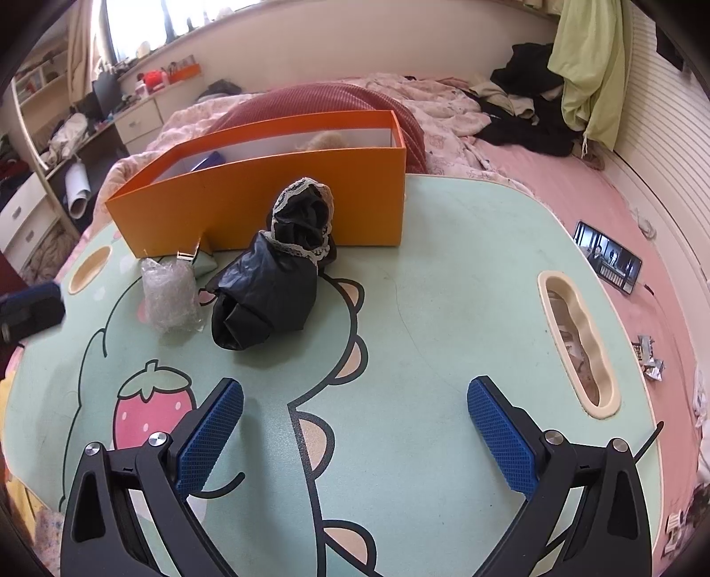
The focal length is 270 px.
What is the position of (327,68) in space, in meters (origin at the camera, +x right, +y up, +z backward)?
(-0.133, 1.125, -0.963)

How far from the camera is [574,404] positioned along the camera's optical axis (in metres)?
0.10

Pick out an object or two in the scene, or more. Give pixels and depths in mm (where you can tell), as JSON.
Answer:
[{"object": "mint cartoon tabletop", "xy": [444, 310], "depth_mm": 142}, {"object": "phone", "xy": [608, 257]}, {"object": "crumpled clear plastic wad", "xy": [170, 294]}]

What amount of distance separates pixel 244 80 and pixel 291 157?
1.51 m

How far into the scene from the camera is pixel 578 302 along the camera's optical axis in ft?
0.45

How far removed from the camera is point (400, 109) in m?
0.31

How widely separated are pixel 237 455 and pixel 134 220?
0.19 m

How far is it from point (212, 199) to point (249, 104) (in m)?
0.20

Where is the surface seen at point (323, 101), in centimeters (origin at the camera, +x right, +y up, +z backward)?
(-3.4, 21.9, -24.0)

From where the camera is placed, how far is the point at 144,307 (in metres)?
0.16

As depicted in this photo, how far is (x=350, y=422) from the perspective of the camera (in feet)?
0.35

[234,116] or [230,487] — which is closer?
[230,487]

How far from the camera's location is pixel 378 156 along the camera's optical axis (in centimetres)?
12.8

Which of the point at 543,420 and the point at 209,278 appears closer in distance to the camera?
the point at 543,420

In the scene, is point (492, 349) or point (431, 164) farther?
point (431, 164)

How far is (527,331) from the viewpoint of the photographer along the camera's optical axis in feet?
0.42

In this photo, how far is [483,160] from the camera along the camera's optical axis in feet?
1.69

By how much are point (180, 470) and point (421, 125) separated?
698mm
